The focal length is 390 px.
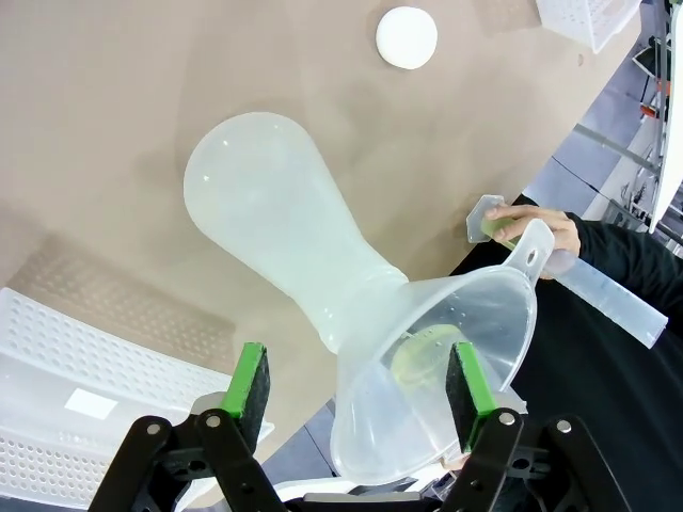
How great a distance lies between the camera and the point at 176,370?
324 millimetres

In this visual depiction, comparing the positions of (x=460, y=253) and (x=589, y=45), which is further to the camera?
(x=460, y=253)

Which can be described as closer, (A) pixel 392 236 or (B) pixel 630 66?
(A) pixel 392 236

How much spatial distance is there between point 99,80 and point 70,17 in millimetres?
48

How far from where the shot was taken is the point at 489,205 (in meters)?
0.450

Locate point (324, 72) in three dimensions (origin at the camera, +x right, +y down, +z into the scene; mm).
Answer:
(-14, -142, 268)

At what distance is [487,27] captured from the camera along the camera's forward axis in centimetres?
31.4

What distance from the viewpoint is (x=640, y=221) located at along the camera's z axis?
11.838 ft

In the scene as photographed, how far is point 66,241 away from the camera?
0.751 feet

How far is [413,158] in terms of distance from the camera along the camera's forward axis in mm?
363

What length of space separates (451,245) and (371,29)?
0.292 metres

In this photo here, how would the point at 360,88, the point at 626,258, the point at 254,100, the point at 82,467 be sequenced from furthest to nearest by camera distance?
1. the point at 626,258
2. the point at 82,467
3. the point at 360,88
4. the point at 254,100

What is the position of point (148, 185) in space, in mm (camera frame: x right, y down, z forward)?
(-136, -54, 245)

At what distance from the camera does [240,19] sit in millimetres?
214

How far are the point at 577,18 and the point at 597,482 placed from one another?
1.362 ft

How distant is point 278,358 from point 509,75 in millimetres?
408

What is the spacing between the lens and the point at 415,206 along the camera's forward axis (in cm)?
40.0

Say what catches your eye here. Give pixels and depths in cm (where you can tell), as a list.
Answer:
- white round cap (408, 36): 27.5 cm
- translucent funnel (443, 362)
- tall graduated cylinder (607, 302): 31.1 cm
- clear conical flask (280, 219)
- solutions (495, 225): 40.6 cm
